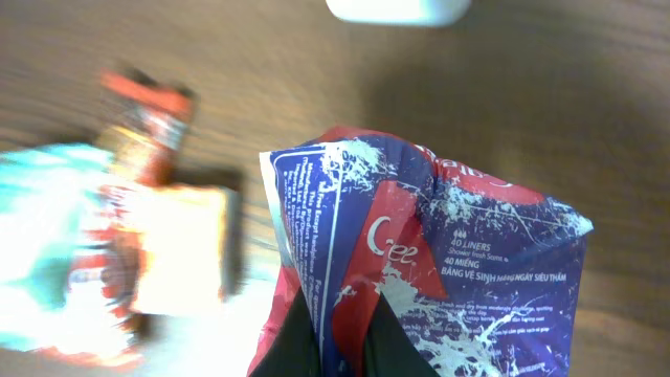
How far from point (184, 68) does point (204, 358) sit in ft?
0.64

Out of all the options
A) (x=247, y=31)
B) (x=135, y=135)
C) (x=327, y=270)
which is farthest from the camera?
(x=247, y=31)

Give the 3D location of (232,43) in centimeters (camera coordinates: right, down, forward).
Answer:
(-6.8, -9.8, 23.1)

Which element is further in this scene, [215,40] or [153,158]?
[215,40]

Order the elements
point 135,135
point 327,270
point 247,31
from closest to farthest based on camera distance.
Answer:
1. point 327,270
2. point 135,135
3. point 247,31

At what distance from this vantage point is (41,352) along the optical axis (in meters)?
0.23

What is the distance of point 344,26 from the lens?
22.8cm

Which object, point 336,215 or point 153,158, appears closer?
point 336,215

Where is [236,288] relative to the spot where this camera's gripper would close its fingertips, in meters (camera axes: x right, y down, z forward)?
(-0.063, 0.032, 0.128)

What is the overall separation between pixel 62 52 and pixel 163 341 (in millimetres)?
211

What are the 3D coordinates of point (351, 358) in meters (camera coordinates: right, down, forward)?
(0.004, 0.035, 0.068)

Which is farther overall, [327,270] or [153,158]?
[153,158]

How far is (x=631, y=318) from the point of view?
0.698 ft

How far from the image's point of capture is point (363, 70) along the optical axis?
0.743ft

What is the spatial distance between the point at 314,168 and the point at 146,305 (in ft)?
0.60

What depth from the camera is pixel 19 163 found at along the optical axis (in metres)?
0.20

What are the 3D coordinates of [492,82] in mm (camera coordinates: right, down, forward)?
(106, -69, 223)

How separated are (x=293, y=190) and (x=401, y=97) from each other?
173mm

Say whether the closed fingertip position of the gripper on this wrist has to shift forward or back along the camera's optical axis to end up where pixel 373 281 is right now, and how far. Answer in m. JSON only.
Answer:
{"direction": "back", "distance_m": 0.025}

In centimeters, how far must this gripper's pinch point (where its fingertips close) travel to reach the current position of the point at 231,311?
15.1

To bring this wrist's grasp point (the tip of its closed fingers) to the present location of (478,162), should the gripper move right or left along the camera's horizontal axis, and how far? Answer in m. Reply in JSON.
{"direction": "right", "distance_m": 0.096}

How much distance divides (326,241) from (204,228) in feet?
0.47

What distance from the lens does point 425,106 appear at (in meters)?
0.22

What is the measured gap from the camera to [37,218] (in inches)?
7.55

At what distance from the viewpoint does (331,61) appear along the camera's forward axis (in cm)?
22.8

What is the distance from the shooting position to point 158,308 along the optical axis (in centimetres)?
19.7
